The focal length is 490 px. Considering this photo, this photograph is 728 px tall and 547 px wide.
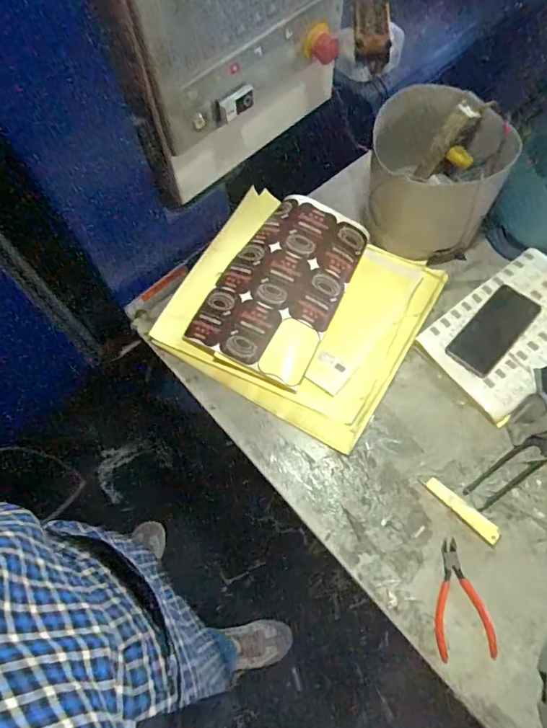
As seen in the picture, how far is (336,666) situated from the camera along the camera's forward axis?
3.889ft

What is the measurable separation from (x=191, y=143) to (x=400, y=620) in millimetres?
711

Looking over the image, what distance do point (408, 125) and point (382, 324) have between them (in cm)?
33.2

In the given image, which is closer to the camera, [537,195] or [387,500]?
[387,500]

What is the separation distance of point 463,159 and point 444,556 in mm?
649

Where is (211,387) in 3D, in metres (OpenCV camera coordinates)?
(-0.103, 0.039, 0.812)

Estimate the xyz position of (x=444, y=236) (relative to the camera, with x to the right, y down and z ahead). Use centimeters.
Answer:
(28.6, -21.4, 81.2)

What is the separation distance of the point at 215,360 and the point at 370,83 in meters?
0.73

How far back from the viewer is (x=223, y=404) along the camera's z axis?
0.80 meters

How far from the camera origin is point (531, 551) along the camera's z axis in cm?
69.2

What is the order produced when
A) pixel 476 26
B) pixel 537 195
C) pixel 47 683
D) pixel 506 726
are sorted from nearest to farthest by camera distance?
pixel 47 683 → pixel 506 726 → pixel 537 195 → pixel 476 26

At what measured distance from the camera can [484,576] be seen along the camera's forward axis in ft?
2.22

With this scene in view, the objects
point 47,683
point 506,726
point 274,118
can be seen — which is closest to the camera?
point 47,683

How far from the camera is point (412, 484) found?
0.73 metres

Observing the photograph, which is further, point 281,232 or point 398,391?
point 281,232

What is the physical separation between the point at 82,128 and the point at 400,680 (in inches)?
50.30

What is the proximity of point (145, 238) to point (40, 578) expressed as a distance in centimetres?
56.3

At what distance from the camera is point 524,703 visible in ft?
2.02

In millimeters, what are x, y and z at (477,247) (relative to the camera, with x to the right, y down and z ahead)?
(387, -221, 920)

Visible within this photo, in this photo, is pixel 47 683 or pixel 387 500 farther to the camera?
pixel 387 500

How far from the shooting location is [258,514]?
1.30 m

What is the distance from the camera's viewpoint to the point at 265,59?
649 mm

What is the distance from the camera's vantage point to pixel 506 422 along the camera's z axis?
30.09 inches
